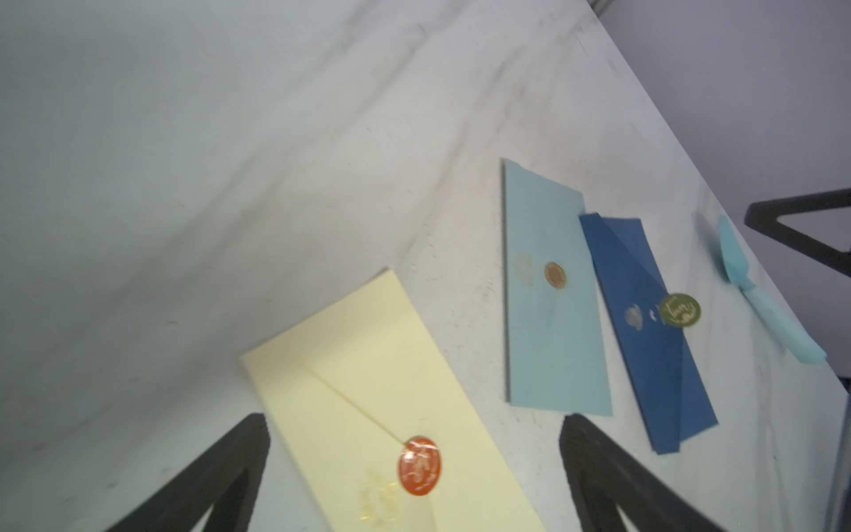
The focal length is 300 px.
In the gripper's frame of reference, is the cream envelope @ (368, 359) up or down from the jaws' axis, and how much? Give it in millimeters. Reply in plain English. The gripper's vertical error to the cream envelope @ (368, 359), expressed in its own frame, is 59 millimeters down.
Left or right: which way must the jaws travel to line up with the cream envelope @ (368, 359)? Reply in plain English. Relative to the gripper, the cream envelope @ (368, 359) is on the left.
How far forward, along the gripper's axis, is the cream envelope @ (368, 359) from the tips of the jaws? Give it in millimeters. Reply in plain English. The along-axis distance from the fingertips to the cream envelope @ (368, 359) works out to 92 millimeters.
